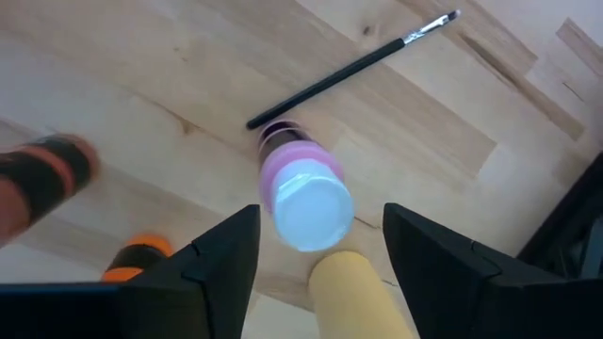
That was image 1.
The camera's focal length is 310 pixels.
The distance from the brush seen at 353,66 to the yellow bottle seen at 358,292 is 14 centimeters.
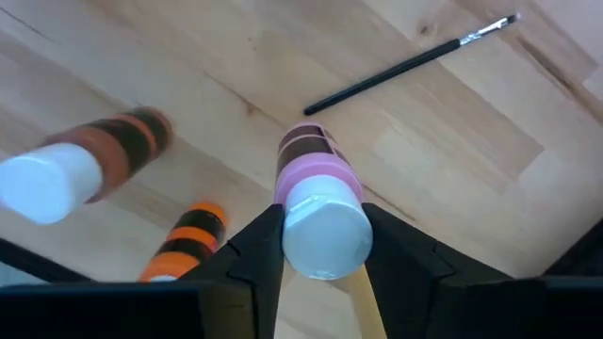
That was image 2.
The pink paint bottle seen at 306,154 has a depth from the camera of 13 centimeters.
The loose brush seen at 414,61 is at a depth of 19 centimeters.
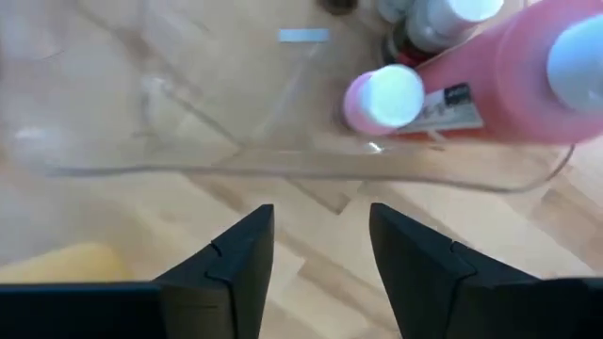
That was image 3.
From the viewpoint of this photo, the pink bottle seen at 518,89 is 10 centimeters away.
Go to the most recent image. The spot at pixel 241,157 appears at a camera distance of 24 centimeters.
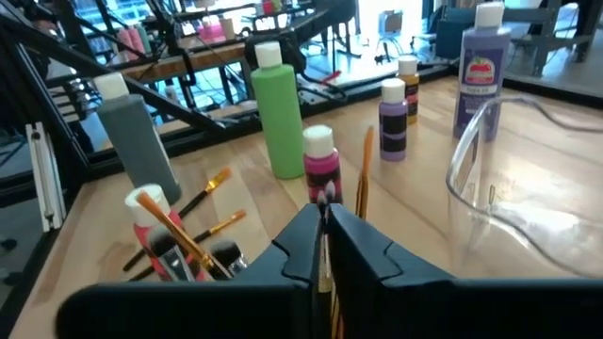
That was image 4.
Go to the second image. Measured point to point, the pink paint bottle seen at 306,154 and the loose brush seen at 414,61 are 11 centimeters apart.
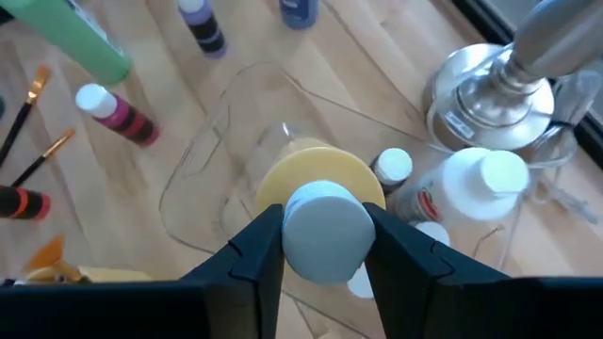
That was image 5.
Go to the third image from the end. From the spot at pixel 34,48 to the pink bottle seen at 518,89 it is 30 centimeters.
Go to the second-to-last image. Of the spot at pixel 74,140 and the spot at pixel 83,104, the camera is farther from the spot at pixel 83,104.
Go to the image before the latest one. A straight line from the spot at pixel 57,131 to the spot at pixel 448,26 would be 346 centimeters long.
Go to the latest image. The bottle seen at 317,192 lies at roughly 9 centimeters from the camera.
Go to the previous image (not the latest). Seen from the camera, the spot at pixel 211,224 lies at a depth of 34 centimeters.
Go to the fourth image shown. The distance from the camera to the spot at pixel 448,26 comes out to 303 centimeters.
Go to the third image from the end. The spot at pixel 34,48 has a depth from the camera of 23 centimeters.
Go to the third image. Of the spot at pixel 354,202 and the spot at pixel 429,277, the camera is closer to the spot at pixel 429,277.
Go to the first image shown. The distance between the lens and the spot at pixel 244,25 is 17 centimeters.
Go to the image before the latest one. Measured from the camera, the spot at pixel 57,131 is 42 centimeters away.
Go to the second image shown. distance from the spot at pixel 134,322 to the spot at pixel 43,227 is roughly 25 centimeters
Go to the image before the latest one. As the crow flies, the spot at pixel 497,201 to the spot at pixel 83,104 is 155 centimeters.
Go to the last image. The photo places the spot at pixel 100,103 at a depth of 29 centimeters.
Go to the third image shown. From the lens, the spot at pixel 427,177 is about 25 centimeters away.
